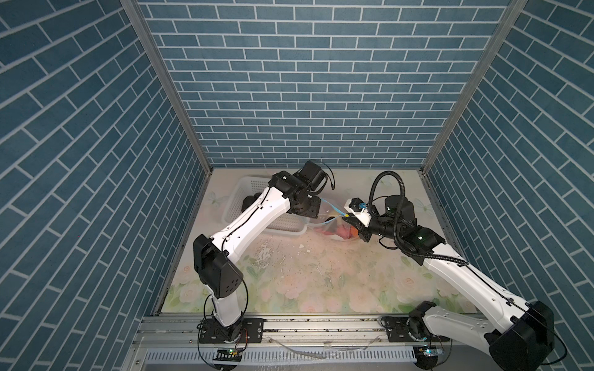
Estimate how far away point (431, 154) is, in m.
1.180
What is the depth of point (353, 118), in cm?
103.6
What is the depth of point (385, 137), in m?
1.118
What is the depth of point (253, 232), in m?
0.487
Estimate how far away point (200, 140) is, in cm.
112.4
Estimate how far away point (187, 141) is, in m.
1.081
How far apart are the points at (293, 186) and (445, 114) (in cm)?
88.0
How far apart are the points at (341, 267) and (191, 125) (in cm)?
91.2
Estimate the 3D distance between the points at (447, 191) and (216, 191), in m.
1.126
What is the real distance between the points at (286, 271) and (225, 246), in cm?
48.3
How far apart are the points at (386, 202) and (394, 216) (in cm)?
3.9
